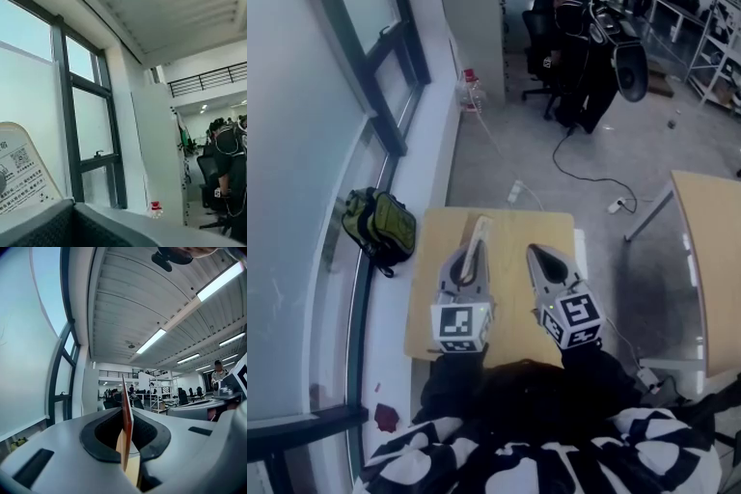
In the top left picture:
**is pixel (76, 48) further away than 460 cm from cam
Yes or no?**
no

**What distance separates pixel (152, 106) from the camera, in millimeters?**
2043 mm

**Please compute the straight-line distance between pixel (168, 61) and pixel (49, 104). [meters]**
2.629 m

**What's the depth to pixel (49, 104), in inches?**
49.4 in

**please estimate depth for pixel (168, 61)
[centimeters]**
318.8 cm

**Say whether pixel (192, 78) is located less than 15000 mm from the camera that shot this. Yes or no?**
yes

